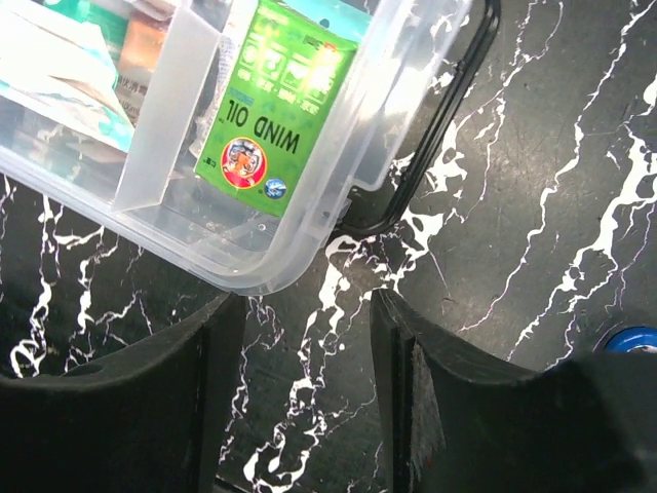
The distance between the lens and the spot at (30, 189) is twenty-eight centimetres.
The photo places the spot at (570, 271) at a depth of twenty-three centimetres.
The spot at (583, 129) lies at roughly twenty-two centimetres from the camera.
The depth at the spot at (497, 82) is twenty-two centimetres.
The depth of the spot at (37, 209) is twenty-eight centimetres.
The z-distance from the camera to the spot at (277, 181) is twelve centimetres.
